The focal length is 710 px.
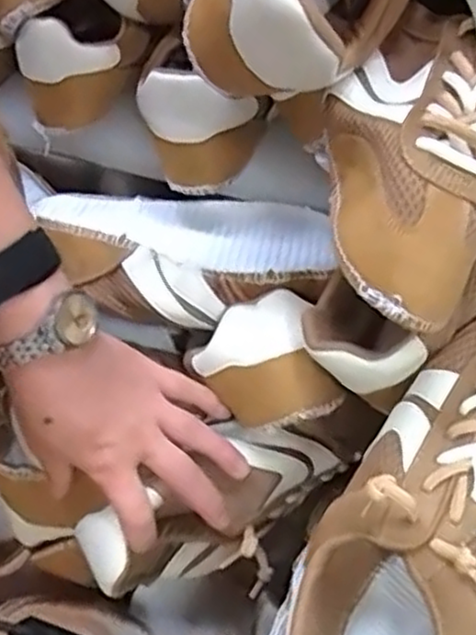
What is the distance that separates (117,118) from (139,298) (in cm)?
13.3

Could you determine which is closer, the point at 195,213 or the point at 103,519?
the point at 103,519

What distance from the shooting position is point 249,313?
0.434 m

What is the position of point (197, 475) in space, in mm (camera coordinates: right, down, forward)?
(-23, 92, 434)

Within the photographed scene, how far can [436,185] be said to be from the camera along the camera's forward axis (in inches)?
11.79

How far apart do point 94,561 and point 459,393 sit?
9.35 inches

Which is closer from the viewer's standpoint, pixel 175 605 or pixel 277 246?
pixel 277 246

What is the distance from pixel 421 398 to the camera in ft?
1.164

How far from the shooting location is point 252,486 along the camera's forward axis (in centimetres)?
45.7

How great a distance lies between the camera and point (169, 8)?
1.493ft

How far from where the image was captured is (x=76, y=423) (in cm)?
39.7

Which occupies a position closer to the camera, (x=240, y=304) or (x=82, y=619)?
(x=240, y=304)

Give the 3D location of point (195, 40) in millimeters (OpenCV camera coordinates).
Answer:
(-21, -132, 329)

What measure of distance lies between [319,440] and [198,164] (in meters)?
0.195

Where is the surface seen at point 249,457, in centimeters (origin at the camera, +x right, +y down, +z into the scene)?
(0.8, 8.5, 45.0)

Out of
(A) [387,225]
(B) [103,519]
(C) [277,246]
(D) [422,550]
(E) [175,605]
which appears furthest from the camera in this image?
(E) [175,605]

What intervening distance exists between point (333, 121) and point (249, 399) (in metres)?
0.172

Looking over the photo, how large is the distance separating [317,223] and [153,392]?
0.532 feet

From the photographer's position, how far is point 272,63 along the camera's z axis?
12.31 inches

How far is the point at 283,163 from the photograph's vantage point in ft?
1.643

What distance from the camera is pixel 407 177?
0.989 ft

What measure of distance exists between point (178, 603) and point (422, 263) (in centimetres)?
37.8

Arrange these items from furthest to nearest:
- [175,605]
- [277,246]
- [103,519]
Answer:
[175,605], [277,246], [103,519]
